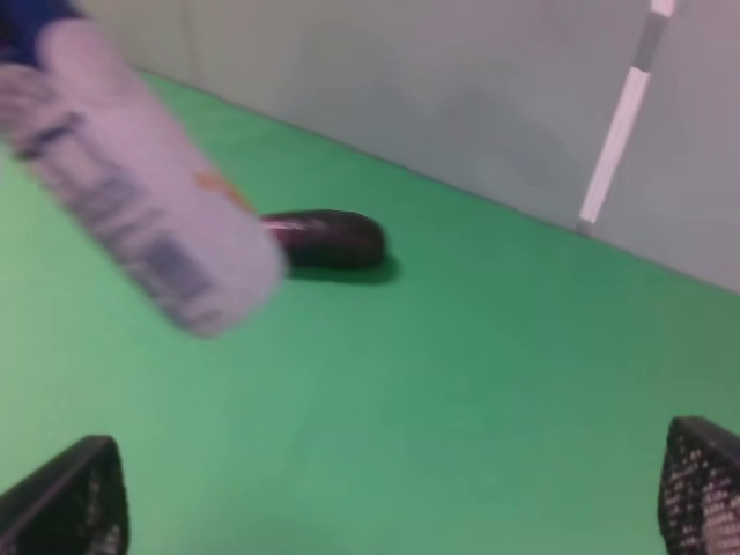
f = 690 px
Input: Tell me how far into the scene the spot at (120, 406) sits, measured from the camera. (Unit: mm)
Output: 466 millimeters.
Input: The spot at (23, 356) and the spot at (385, 289): which one is nearer to the camera?
Output: The spot at (23, 356).
Input: whether the spot at (608, 399) is farther from the viewer than the spot at (490, 126)
Output: Nope.
Input: What's the range from the camera to the spot at (198, 132)? (Unit: mm)
Output: 679 millimeters.
